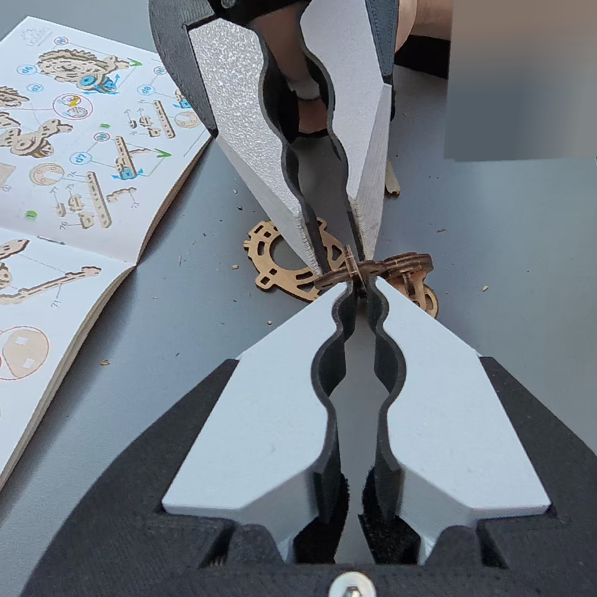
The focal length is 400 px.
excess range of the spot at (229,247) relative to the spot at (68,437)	5 cm
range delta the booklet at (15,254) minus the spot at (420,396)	13 cm
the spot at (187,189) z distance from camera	24 cm
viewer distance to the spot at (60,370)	18 cm
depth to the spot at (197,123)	26 cm
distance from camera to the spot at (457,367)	9 cm
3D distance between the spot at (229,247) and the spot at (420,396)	16 cm
